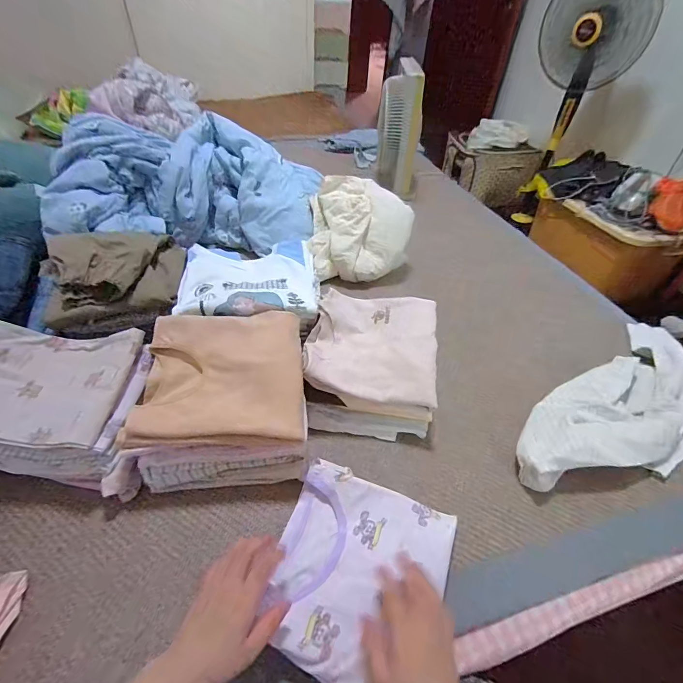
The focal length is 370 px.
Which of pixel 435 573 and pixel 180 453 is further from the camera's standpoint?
pixel 180 453

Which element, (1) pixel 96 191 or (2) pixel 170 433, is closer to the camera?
(2) pixel 170 433

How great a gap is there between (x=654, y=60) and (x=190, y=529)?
8.077ft

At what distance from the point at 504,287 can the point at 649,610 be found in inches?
34.56

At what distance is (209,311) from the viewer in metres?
0.65

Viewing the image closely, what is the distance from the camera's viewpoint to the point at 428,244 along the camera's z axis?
108.1 centimetres

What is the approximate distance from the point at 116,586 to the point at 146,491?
0.12 meters

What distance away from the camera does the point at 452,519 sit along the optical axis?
0.49 meters

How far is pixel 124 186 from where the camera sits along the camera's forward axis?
0.95 metres

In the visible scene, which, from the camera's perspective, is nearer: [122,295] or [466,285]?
[122,295]

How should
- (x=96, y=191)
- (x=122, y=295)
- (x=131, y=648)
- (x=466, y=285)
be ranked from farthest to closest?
(x=466, y=285)
(x=96, y=191)
(x=122, y=295)
(x=131, y=648)

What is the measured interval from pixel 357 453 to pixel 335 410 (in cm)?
7.7

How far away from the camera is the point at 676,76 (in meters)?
1.59

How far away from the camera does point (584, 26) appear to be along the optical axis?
5.225 feet

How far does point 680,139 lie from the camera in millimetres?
1650

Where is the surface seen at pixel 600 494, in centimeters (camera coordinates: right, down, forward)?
(39.2, 23.2, 55.5)

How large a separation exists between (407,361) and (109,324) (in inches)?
21.79

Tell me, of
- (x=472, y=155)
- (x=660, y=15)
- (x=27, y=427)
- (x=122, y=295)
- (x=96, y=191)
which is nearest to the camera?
(x=27, y=427)

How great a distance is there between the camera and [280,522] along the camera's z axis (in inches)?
20.11

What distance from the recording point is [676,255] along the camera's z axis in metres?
1.59

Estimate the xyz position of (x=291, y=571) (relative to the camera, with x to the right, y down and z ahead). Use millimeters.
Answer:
(-61, 281, 449)

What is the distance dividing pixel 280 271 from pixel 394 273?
1.112 ft

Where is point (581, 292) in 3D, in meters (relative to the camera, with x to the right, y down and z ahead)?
(0.637, -0.129, 0.972)
